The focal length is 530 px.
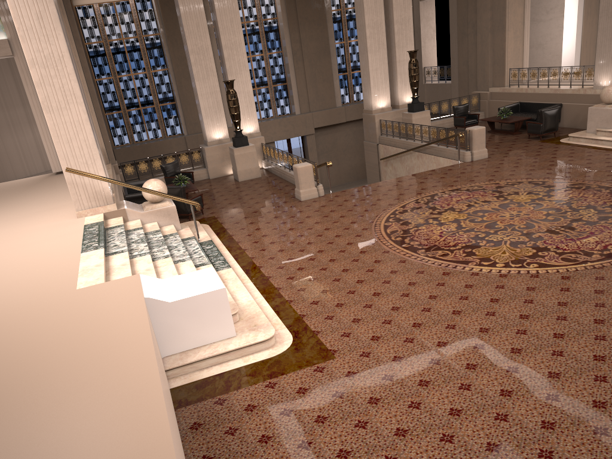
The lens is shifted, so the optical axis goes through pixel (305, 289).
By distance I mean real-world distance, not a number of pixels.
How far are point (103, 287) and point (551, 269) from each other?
5.98 metres

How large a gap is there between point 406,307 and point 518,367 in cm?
184

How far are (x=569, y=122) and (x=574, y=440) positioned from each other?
14497 mm

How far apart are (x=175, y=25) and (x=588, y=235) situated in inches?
738

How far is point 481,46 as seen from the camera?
62.6 ft

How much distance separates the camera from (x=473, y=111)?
65.5ft

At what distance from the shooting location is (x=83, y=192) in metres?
9.87

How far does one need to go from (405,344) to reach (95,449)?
3.62 meters

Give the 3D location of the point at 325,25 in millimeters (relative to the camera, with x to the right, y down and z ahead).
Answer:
(850, -11547, 23035)

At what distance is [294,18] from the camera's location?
22.5 metres

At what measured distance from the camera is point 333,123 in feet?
79.8

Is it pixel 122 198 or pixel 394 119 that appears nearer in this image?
pixel 122 198

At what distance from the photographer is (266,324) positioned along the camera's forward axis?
6693mm

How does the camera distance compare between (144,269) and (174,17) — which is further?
(174,17)

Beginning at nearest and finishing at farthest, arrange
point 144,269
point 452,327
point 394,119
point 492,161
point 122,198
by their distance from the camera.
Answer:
point 452,327 < point 144,269 < point 122,198 < point 492,161 < point 394,119

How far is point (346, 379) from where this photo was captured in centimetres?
560

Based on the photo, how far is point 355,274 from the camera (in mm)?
8132

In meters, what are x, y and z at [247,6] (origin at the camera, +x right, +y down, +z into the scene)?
(-2.49, -11.99, 22.31)

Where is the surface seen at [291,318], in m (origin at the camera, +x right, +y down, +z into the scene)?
(-0.19, 0.39, 7.07)

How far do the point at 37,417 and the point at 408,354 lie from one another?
12.2 ft

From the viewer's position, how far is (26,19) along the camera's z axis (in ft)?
28.5

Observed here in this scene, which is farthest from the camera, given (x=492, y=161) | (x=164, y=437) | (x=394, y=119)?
(x=394, y=119)

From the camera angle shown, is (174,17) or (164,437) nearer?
(164,437)
